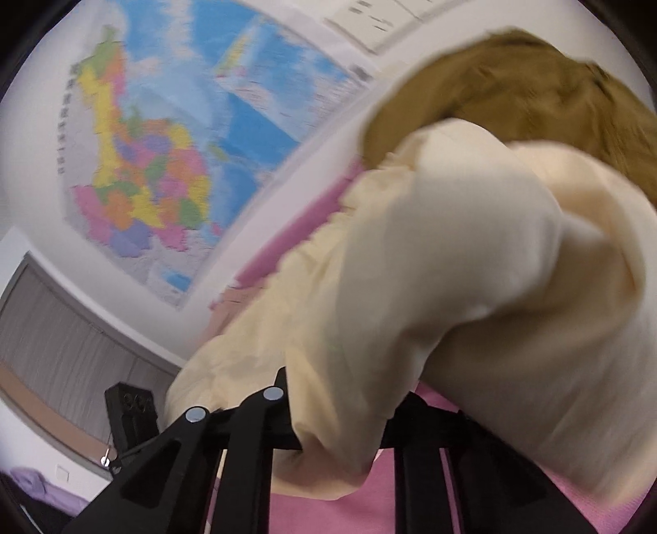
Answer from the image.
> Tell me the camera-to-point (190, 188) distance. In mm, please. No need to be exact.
Around 418 mm
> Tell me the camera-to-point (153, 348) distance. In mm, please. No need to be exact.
Around 1202 mm
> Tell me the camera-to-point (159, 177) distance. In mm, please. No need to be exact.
Around 396 mm
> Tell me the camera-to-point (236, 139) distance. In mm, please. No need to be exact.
Around 341 mm
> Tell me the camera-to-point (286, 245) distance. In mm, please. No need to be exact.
Around 477 mm
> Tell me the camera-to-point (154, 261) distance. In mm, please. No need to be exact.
Around 617 mm
